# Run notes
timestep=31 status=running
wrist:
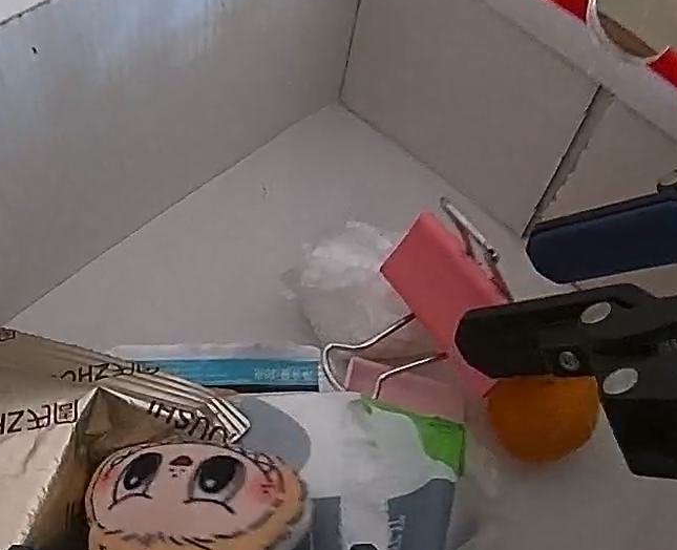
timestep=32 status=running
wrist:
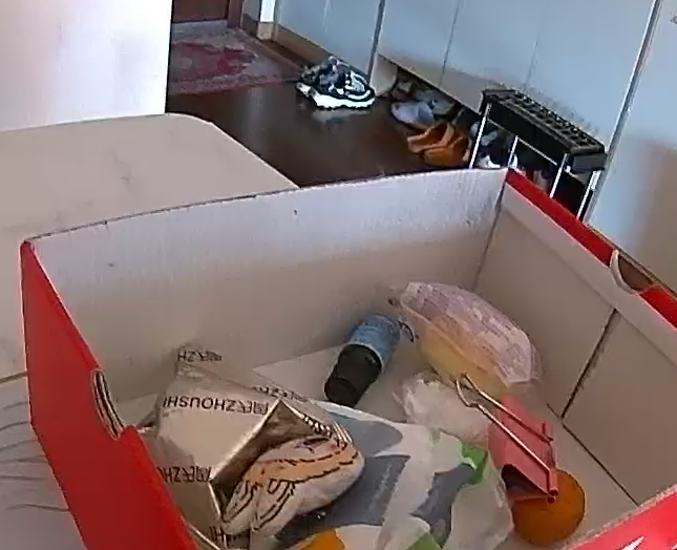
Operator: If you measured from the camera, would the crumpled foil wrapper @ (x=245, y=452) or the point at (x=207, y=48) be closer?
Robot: The crumpled foil wrapper @ (x=245, y=452) is in front.
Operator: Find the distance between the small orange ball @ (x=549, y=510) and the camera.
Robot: That's 13.2 inches.
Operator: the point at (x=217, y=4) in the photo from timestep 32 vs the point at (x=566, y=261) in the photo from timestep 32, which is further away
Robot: The farther one is the point at (x=217, y=4) in the photo from timestep 32.
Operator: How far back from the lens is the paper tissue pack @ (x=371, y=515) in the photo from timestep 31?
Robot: Maybe 6.3 inches.
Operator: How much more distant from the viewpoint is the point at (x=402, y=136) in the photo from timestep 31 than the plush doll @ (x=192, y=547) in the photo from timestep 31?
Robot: That's about 6.5 inches.
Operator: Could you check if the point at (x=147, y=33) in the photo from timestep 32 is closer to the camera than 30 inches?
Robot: Nope.
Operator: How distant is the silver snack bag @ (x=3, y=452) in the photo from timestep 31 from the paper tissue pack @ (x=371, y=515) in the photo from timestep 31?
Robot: I get 3.3 inches.
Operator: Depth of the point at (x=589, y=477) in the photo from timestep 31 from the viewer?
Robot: 9.4 inches, roughly.
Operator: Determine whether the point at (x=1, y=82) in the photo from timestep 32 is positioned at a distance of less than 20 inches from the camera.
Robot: Nope.
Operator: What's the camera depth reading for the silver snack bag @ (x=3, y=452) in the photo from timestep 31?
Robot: 6.2 inches, roughly.
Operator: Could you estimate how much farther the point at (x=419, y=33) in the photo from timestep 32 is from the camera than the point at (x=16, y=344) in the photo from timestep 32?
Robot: It's 82.5 inches farther away.
